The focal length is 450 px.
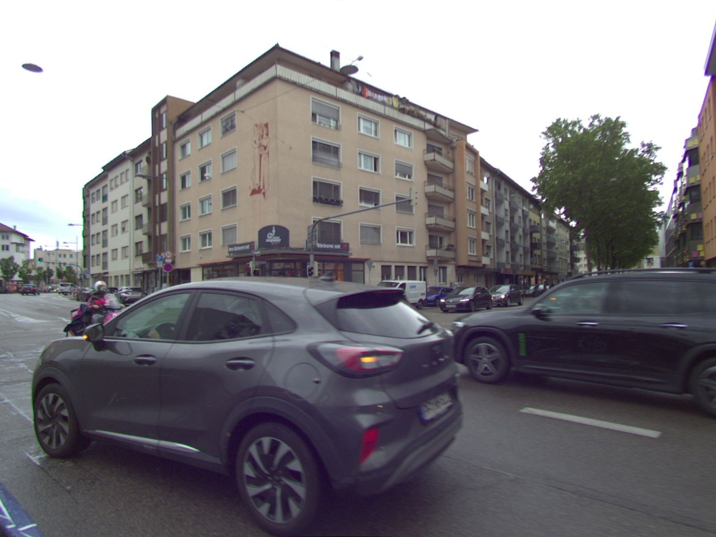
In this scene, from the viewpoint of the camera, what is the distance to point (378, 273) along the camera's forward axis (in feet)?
118

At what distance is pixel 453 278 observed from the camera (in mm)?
43461

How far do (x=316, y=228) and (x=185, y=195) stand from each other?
15.8 meters

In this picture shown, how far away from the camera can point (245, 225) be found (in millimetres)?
31877

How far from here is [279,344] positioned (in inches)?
117

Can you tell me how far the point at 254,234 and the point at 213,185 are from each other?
24.8 feet

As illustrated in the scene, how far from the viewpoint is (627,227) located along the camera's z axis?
47374 millimetres

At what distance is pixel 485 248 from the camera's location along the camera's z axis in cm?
5243

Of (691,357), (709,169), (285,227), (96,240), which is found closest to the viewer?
(691,357)

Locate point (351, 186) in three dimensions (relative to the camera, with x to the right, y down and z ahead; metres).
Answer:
(-0.50, -6.10, 34.26)

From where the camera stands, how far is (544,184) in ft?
166

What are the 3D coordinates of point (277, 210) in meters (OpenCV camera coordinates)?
(-5.33, -3.67, 29.27)

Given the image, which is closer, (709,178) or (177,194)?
(709,178)

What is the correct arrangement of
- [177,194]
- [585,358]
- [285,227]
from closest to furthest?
[585,358] < [285,227] < [177,194]

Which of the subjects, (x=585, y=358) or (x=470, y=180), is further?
(x=470, y=180)

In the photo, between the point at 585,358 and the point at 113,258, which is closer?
the point at 585,358

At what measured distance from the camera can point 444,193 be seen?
4368cm

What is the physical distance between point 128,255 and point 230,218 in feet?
76.7

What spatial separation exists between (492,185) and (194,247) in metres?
36.8

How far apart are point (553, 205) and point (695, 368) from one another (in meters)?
43.3

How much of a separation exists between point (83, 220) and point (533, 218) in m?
73.0

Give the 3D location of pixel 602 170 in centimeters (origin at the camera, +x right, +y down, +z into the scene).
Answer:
(2408, -938, 4485)

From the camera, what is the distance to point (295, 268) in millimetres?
29973
